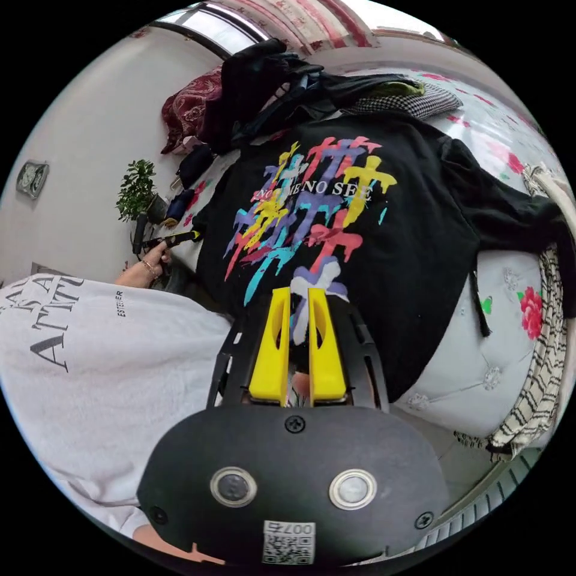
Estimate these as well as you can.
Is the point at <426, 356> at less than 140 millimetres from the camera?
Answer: No
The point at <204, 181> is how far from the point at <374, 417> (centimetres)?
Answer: 141.7 centimetres
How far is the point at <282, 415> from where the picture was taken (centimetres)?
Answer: 4.7 centimetres
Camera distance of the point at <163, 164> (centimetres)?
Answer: 124.7 centimetres
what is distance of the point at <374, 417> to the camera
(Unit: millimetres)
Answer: 44 millimetres
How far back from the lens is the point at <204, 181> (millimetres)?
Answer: 971 millimetres
